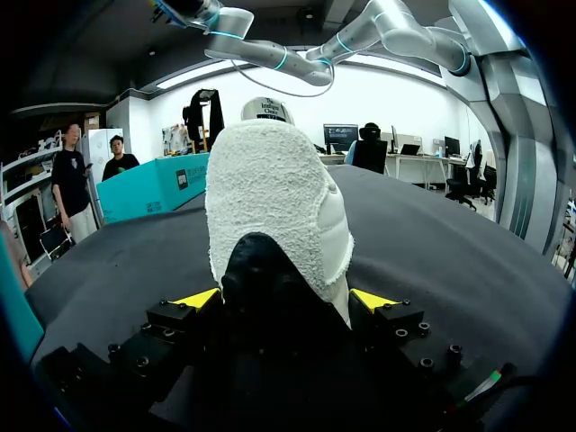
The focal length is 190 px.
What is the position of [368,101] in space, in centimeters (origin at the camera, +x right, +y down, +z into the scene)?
(147.6, -215.0, 270.4)

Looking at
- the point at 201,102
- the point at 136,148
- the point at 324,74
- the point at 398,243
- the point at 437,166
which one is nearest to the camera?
the point at 398,243

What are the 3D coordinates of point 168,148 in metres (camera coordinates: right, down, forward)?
(-2.241, -1.362, 2.929)

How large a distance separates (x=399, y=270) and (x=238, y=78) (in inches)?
142.02

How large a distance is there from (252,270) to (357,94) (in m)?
3.666

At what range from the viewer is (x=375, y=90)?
2.612 metres

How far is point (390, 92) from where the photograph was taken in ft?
8.532

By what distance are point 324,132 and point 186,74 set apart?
2559mm

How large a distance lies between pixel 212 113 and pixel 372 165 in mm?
2051

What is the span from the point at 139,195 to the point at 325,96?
3.264 metres

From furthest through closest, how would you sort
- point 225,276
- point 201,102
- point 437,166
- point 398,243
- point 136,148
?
point 437,166 → point 136,148 → point 201,102 → point 398,243 → point 225,276

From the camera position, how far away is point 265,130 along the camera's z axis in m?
0.072

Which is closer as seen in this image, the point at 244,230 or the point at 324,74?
the point at 244,230

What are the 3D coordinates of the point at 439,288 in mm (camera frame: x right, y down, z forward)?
(124, 55, 110)

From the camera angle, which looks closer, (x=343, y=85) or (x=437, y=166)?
(x=343, y=85)

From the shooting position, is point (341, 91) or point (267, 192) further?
point (341, 91)

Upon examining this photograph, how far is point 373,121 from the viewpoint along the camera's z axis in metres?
2.840

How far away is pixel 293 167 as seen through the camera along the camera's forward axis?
7.4 centimetres

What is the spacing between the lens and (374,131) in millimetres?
1786

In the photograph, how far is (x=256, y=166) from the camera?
73 millimetres

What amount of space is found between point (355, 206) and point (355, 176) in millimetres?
323

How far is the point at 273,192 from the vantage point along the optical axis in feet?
0.251

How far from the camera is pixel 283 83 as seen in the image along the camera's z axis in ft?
8.579
